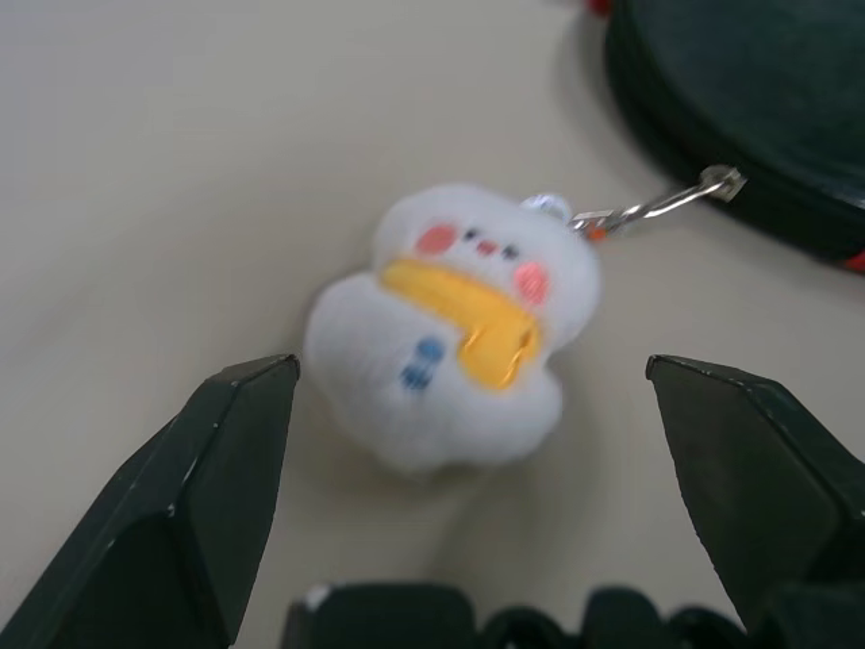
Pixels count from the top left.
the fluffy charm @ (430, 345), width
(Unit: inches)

2.0

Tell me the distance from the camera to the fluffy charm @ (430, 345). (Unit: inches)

4.3

